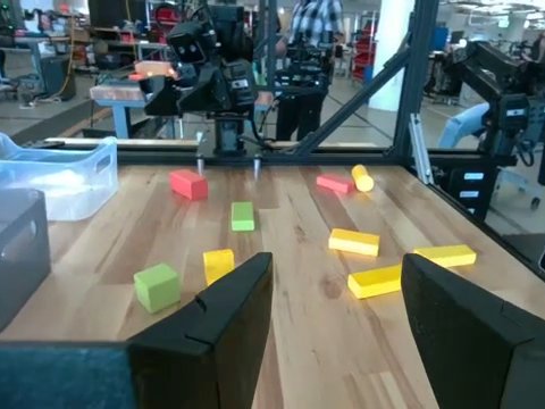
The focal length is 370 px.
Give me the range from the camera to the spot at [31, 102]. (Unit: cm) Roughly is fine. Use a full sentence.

From the viewpoint of this photo, the spot at [31, 102] is 394 centimetres away.

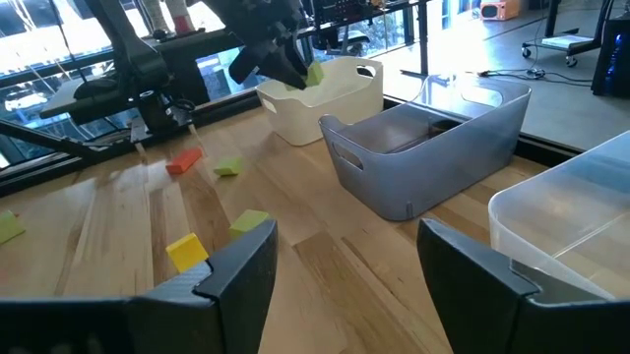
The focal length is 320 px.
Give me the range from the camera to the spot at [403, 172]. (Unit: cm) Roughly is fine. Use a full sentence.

From the viewpoint of this photo, the spot at [403, 172] is 28 centimetres away.

